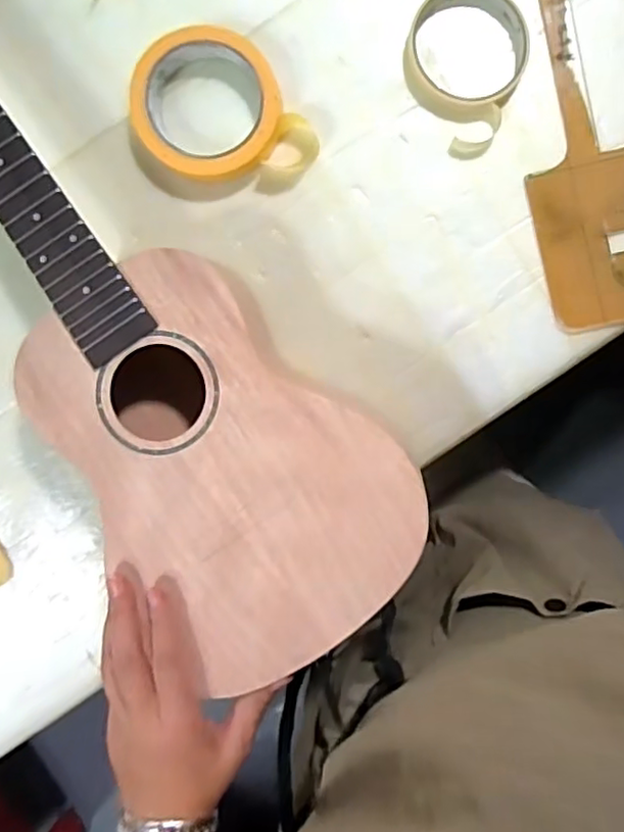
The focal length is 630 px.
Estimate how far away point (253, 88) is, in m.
0.416
